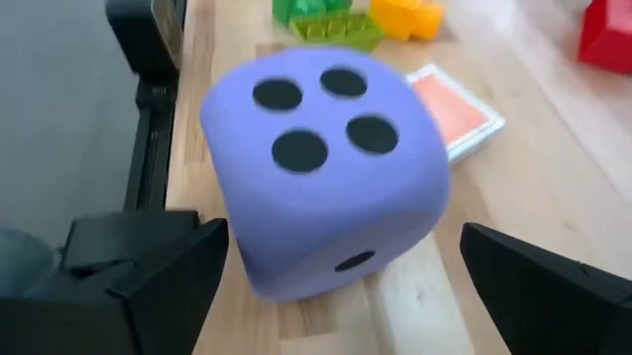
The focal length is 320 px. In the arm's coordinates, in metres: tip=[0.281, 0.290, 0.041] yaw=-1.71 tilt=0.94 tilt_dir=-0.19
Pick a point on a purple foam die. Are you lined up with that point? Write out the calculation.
Purple foam die: at (326, 169)
Where the gripper would land, going straight down: (348, 233)
Offset right in the picture ≈ -0.009 m
Offset up in the picture ≈ 0.006 m
Picture right, in the arm's axes = (cos(yaw), sin(yaw)) = (cos(-1.71), sin(-1.71)) = (-0.139, -0.990)
Picture up, in the arm's axes = (-sin(yaw), cos(yaw)) = (0.990, -0.139)
Move = offset right × picture right + offset up × picture up = -0.009 × (-0.139, -0.990) + 0.006 × (0.990, -0.139) = (0.007, 0.008) m
Target = tip + move = (0.281, 0.290) + (0.007, 0.008) = (0.288, 0.298) m
Length of the move = √(0.007² + 0.008²) = 0.011 m
Lined up (within 0.02 m)? 0.011 < 0.02, so yes
